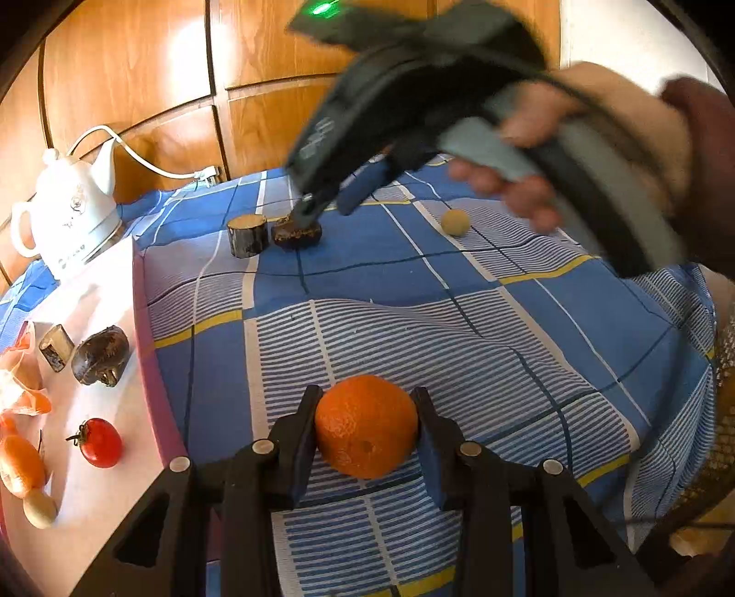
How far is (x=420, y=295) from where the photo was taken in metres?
0.185

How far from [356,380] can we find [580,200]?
11.4 centimetres

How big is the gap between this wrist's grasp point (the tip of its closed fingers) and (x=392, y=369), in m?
0.018

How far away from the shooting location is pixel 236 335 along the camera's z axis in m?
0.142

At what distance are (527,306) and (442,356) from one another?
88 mm

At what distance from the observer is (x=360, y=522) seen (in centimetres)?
8.7

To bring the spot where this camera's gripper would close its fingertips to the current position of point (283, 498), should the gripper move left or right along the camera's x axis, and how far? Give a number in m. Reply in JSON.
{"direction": "left", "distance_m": 0.022}

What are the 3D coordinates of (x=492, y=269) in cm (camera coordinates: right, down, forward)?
(10.2, -4.1, 20.7)

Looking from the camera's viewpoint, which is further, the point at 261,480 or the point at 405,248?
the point at 405,248

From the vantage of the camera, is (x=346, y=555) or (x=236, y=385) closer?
(x=346, y=555)

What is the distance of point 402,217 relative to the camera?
10.54 inches

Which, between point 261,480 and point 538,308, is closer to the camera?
point 261,480

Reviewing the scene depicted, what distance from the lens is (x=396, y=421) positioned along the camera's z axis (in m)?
0.091

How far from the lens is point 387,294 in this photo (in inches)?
7.32

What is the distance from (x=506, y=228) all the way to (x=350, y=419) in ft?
0.866

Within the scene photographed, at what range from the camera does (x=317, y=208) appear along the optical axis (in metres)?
0.162

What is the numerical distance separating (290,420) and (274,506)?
3.2 cm

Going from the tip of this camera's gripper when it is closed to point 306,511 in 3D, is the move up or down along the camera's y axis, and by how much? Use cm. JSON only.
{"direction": "down", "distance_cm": 3.9}

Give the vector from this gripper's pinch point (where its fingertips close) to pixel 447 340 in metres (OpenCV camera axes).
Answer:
(0.043, -0.024, 0.012)

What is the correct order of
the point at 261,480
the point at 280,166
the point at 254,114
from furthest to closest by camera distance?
the point at 280,166, the point at 254,114, the point at 261,480

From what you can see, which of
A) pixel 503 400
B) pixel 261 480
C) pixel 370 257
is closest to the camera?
pixel 261 480

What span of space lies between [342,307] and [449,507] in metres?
0.116

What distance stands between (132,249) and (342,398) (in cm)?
23.9

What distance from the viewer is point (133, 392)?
0.120 m

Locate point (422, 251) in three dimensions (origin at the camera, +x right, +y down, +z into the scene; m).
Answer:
(0.047, -0.056, 0.223)

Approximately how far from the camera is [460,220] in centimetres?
23.5

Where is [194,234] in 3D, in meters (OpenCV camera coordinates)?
(-0.183, -0.092, 0.254)
